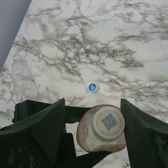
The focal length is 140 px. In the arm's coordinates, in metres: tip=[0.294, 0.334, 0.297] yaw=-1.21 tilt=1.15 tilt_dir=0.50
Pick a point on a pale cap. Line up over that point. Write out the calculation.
Pale cap: pixel (108, 123)
Spot straight below the gripper: (97, 105)
Error right in the picture ≈ 0.022 m
Error up in the picture ≈ -0.021 m
Picture right, in the arm's axes = (cos(yaw), sin(yaw)) = (cos(-1.21), sin(-1.21)) = (0.353, -0.936)
Picture up, in the arm's axes = (-sin(yaw), cos(yaw)) = (0.936, 0.353)
Move = error right × picture right + error up × picture up = 0.022 × (0.353, -0.936) + (-0.021) × (0.936, 0.353) = (-0.012, -0.028) m
Target = tip + move = (0.294, 0.334) + (-0.012, -0.028) = (0.282, 0.306) m
Distance to move = √((-0.012)² + (-0.028)²) = 0.030 m
Lined up already (within 0.02 m)? 0.030 ≥ 0.02, so no
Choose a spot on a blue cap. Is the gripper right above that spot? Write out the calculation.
Blue cap: pixel (93, 87)
Spot straight below the gripper: (97, 105)
Error right in the picture ≈ -0.087 m
Error up in the picture ≈ 0.085 m
Picture right, in the arm's axes = (cos(yaw), sin(yaw)) = (cos(-1.21), sin(-1.21)) = (0.353, -0.936)
Picture up, in the arm's axes = (-sin(yaw), cos(yaw)) = (0.936, 0.353)
Move = error right × picture right + error up × picture up = -0.087 × (0.353, -0.936) + 0.085 × (0.936, 0.353) = (0.049, 0.111) m
Target = tip + move = (0.294, 0.334) + (0.049, 0.111) = (0.343, 0.445) m
Distance to move = √(0.049² + 0.111²) = 0.121 m
Lined up (within 0.02 m)? 0.121 ≥ 0.02, so no
